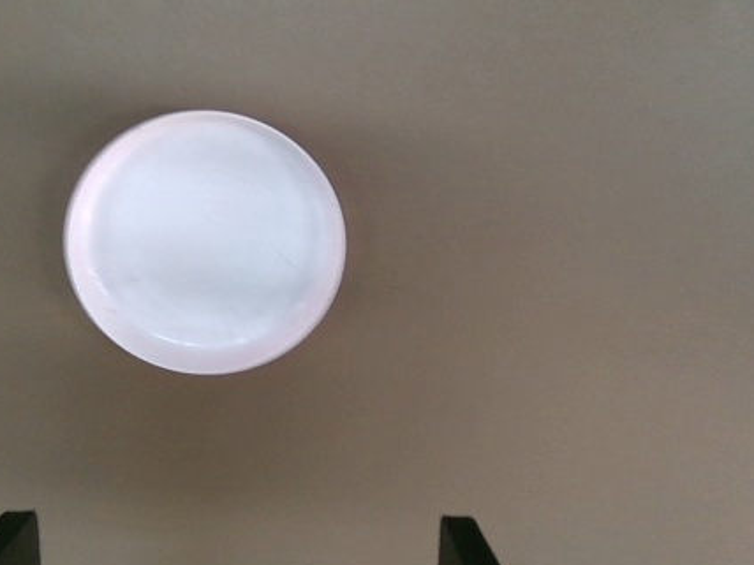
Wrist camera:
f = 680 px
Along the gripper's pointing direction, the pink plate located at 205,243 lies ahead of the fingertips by 31.2 cm.
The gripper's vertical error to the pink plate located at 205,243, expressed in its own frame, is 5.2 cm up.
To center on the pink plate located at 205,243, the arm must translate left.
